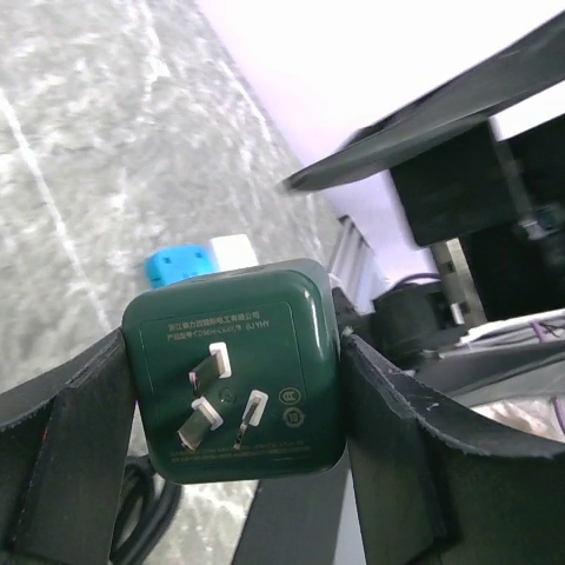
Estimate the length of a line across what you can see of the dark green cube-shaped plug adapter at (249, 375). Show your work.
True span: about 5.5 cm
Opposite edges: (138, 394), (337, 360)
Span in the image = sqrt((337 - 138)^2 + (394 - 360)^2) = 202 px
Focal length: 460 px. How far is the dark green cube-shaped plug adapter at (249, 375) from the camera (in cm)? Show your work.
Depth = focal length * true span / span in the image = 460 * 5.5 / 202 = 12.5 cm
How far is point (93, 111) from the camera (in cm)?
39.1
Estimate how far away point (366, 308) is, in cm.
70.1
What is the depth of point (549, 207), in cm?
18.5
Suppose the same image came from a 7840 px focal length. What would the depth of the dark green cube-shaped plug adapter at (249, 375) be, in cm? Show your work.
Depth = focal length * true span / span in the image = 7840 * 5.5 / 202 = 213.5 cm
